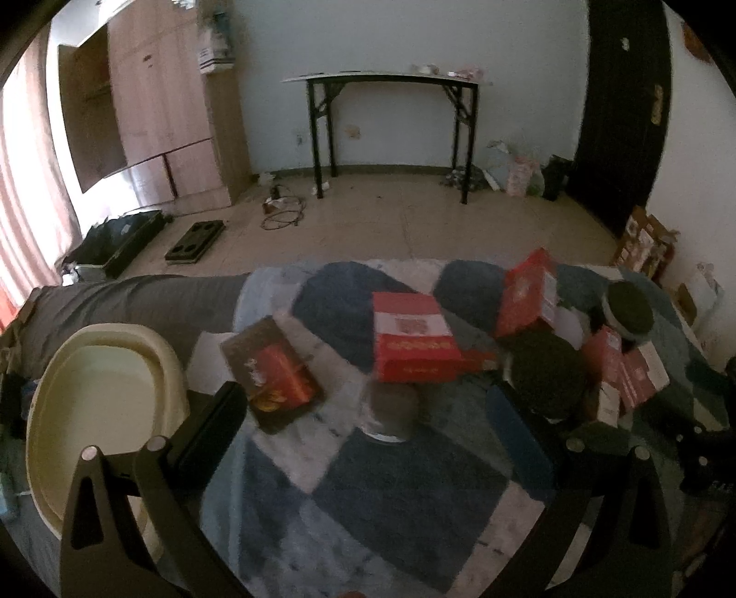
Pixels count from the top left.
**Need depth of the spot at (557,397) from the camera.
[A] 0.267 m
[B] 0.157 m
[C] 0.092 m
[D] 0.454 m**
[B] 0.157 m

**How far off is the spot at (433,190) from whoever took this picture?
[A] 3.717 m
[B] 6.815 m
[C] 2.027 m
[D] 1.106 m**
[C] 2.027 m

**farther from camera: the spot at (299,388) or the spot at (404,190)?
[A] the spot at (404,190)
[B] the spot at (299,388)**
[A] the spot at (404,190)

